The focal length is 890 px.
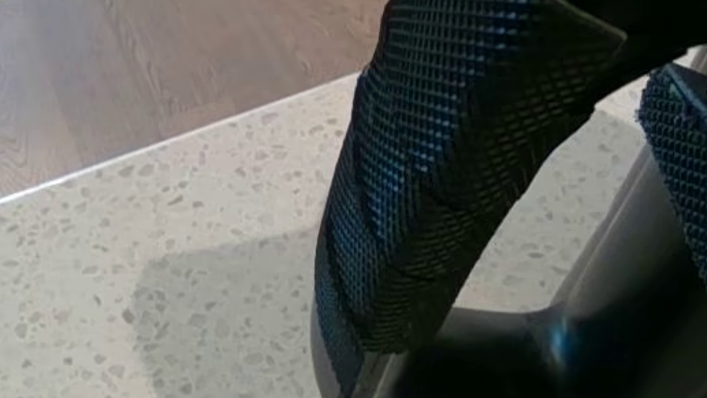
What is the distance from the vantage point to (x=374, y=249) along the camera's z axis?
0.130 meters

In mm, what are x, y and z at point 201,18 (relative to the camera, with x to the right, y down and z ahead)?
(-264, -312, 1481)

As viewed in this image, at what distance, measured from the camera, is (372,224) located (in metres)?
0.130

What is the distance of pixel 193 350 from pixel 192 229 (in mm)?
40

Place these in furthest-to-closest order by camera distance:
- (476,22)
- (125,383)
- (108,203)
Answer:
(108,203) > (125,383) > (476,22)

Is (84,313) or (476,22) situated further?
(84,313)

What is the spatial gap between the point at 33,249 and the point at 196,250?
51 millimetres

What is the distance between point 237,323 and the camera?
0.254 m

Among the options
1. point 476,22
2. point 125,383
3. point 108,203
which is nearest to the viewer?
point 476,22

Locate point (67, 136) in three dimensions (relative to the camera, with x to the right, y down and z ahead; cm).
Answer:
(-45.2, -9.8, 133.7)

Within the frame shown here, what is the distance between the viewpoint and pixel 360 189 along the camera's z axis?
13.3 centimetres

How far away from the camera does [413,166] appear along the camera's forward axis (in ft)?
0.384

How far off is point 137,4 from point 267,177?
1.308 meters

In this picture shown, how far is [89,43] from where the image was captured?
1441 millimetres

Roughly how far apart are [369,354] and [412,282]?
1.9 centimetres

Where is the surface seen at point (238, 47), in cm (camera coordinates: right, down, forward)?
(-19.5, -25.5, 144.9)

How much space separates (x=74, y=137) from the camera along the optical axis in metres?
1.334

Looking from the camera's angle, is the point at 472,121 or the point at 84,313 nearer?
the point at 472,121

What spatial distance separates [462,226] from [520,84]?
28mm

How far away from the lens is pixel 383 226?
127 mm

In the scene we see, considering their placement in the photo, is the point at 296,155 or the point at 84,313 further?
the point at 296,155

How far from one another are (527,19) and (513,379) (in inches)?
4.00

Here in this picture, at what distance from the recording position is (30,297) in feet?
0.835
